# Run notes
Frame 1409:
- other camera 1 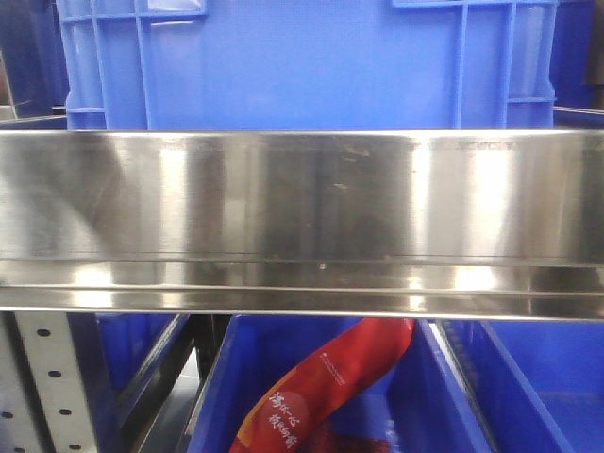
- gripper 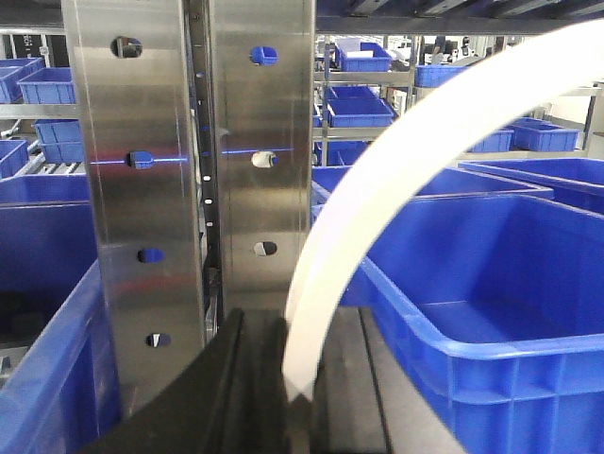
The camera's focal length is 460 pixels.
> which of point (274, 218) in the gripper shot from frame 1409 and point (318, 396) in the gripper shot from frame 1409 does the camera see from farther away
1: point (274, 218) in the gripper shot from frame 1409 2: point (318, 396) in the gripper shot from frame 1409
1
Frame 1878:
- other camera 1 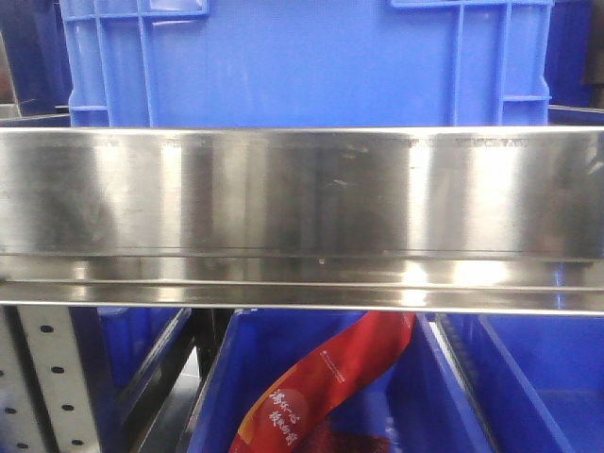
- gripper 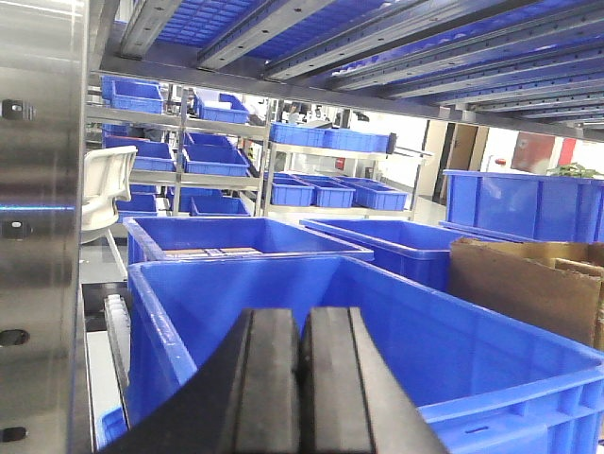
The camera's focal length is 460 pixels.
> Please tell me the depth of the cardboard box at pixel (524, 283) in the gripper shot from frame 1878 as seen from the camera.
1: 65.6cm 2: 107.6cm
1
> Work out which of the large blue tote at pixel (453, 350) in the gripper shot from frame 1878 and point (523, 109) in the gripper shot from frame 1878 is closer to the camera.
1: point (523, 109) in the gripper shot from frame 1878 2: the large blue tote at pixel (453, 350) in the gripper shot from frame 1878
2
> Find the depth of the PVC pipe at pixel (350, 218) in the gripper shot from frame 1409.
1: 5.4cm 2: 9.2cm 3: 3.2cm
2
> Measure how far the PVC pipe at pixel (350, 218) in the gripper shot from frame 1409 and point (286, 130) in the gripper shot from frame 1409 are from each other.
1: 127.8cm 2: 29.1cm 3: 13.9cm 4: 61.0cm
3
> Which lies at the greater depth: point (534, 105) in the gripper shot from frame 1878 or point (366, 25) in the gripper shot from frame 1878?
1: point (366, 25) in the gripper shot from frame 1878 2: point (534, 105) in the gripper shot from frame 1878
2
